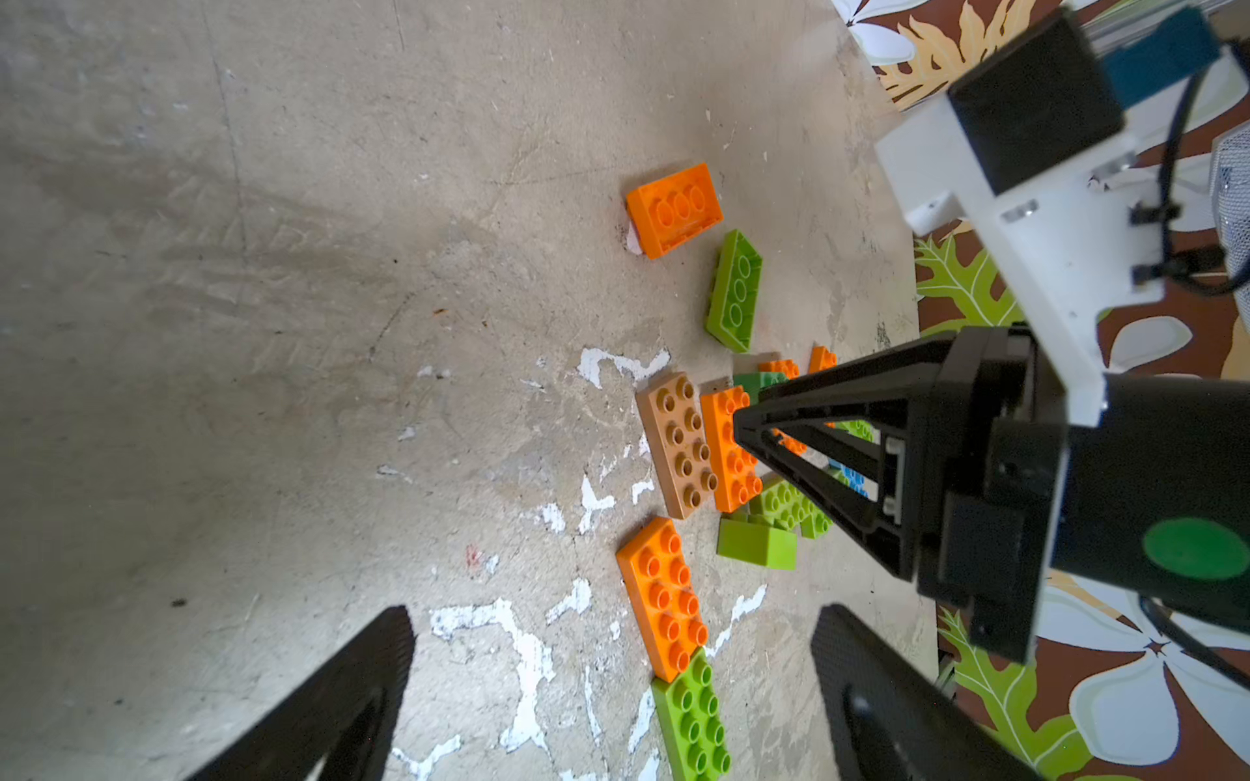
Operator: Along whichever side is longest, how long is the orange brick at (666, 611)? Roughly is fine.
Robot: 66 mm
